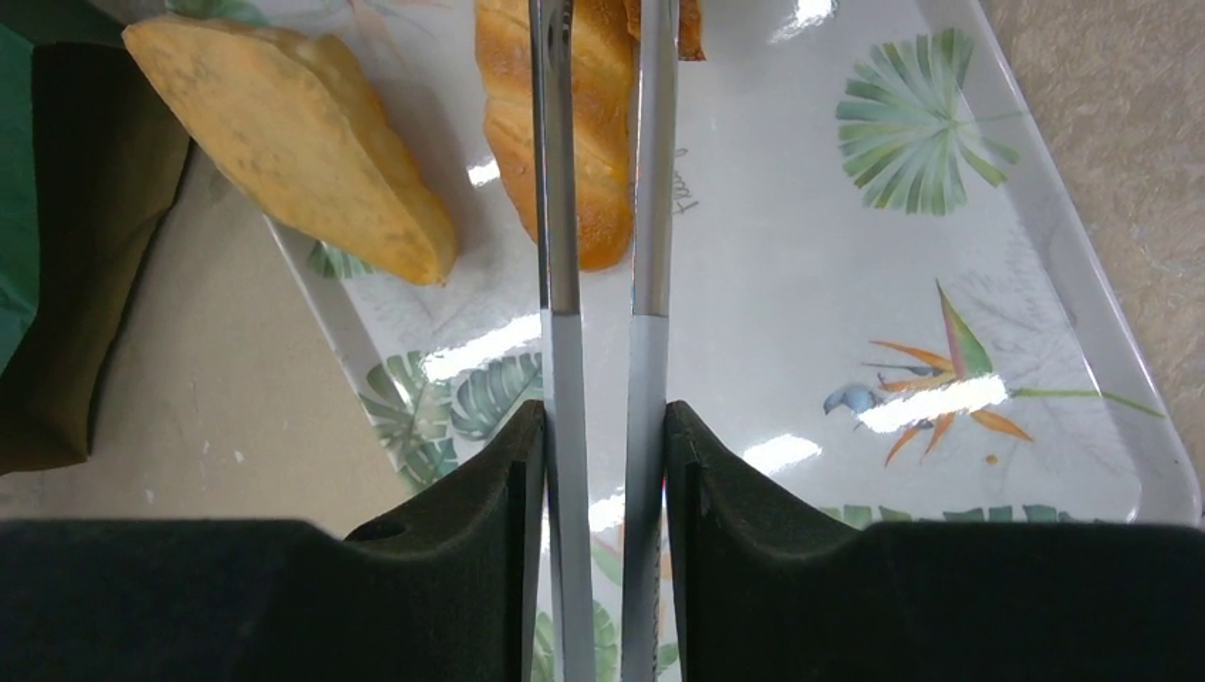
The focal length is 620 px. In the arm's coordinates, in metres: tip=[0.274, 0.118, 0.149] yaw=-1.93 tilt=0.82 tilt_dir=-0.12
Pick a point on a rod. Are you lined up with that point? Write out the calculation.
Rod: at (554, 318)
Where the gripper would land, going straight down: (682, 354)
Gap right in the image ~ -0.007 m
Gap up in the image ~ 0.024 m
Image right, in the arm's axes = (cos(yaw), sin(yaw)) = (cos(-1.93), sin(-1.93)) = (-0.352, -0.936)
Image up, in the arm's axes = (-sin(yaw), cos(yaw)) = (0.936, -0.352)
Move = gap right * image right + gap up * image up = -0.007 * (-0.352, -0.936) + 0.024 * (0.936, -0.352) = (0.025, -0.002) m
Goal = tip + move = (0.274, 0.118) + (0.025, -0.002) = (0.299, 0.116) m
Distance to move = sqrt(0.025**2 + (-0.002)**2) = 0.025 m
Lined up (within 0.02 m)? 0.025 >= 0.02, so no
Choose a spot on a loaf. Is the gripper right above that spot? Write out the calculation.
Loaf: at (265, 91)
Where the gripper would land, going straight down: (682, 354)
Gap right in the image ~ -0.156 m
Gap up in the image ~ 0.107 m
Image right, in the arm's axes = (cos(yaw), sin(yaw)) = (cos(-1.93), sin(-1.93)) = (-0.352, -0.936)
Image up, in the arm's axes = (-sin(yaw), cos(yaw)) = (0.936, -0.352)
Move = gap right * image right + gap up * image up = -0.156 * (-0.352, -0.936) + 0.107 * (0.936, -0.352) = (0.155, 0.108) m
Goal = tip + move = (0.274, 0.118) + (0.155, 0.108) = (0.429, 0.226) m
Distance to move = sqrt(0.155**2 + 0.108**2) = 0.189 m
Lined up (within 0.02 m)? 0.189 >= 0.02, so no
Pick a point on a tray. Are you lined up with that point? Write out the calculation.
Tray: at (905, 363)
Where the gripper would land, going straight down: (682, 354)
Gap right in the image ~ 0.094 m
Gap up in the image ~ -0.002 m
Image right, in the arm's axes = (cos(yaw), sin(yaw)) = (cos(-1.93), sin(-1.93)) = (-0.352, -0.936)
Image up, in the arm's axes = (-sin(yaw), cos(yaw)) = (0.936, -0.352)
Move = gap right * image right + gap up * image up = 0.094 * (-0.352, -0.936) + (-0.002) * (0.936, -0.352) = (-0.035, -0.087) m
Goal = tip + move = (0.274, 0.118) + (-0.035, -0.087) = (0.239, 0.031) m
Distance to move = sqrt((-0.035)**2 + (-0.087)**2) = 0.094 m
Lined up (within 0.02 m)? 0.094 >= 0.02, so no
